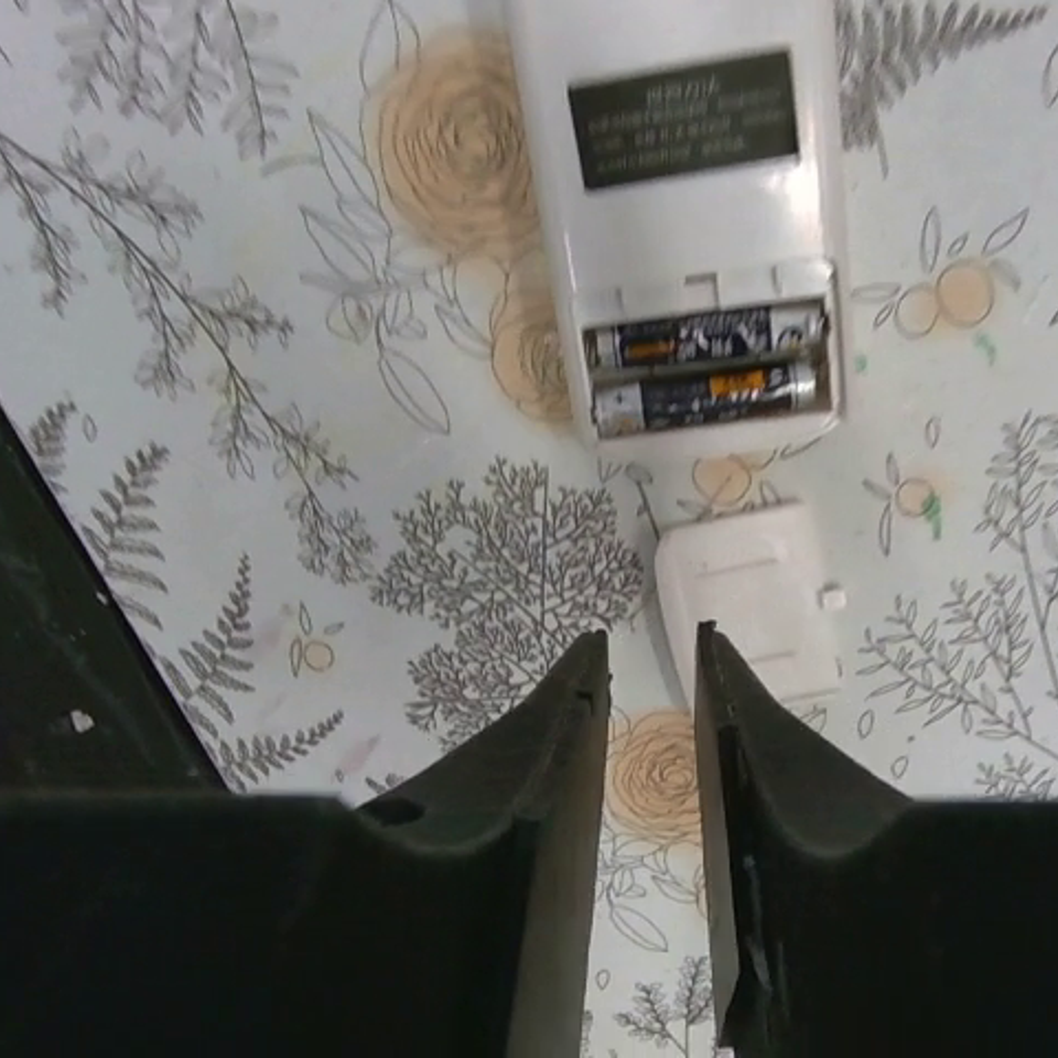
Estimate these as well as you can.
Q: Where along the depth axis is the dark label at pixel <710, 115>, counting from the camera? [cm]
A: 14.3 centimeters
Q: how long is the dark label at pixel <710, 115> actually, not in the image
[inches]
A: 1.4 inches
